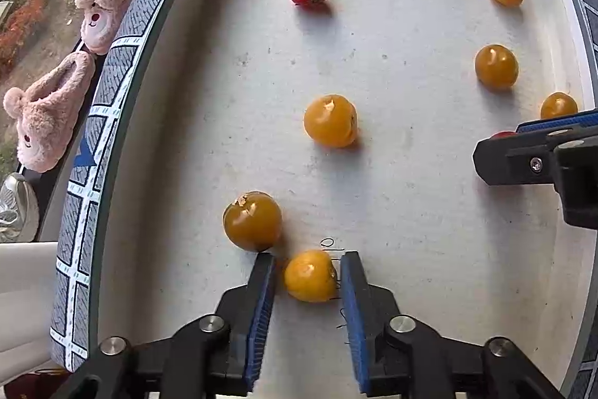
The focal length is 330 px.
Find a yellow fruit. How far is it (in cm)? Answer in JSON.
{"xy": [309, 274], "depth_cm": 11.3}
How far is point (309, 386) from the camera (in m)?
0.125
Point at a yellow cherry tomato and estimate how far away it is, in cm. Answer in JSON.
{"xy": [330, 116], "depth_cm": 12.2}
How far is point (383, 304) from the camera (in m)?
0.090
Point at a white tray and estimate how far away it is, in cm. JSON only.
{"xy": [476, 259], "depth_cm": 13.2}
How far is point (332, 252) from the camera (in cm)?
13.3
